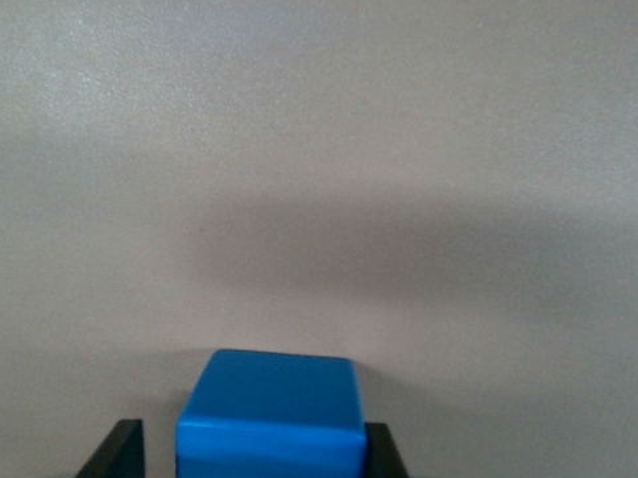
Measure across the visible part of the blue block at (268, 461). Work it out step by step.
Actual size: about 4.8 cm
Endpoints: (176, 461), (361, 463)
Size in pixels = sqrt((361 - 176)^2 + (463 - 461)^2) = 185 px
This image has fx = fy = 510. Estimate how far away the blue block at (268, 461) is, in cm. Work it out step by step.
Distance = focal length * actual size / size in pixels = 510 * 4.8 / 185 = 13.2 cm
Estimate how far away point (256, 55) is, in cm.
15.6
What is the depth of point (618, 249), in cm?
16.4
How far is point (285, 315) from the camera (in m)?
0.17
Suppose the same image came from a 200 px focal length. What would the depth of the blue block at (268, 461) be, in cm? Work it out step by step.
Distance = focal length * actual size / size in pixels = 200 * 4.8 / 185 = 5.2 cm
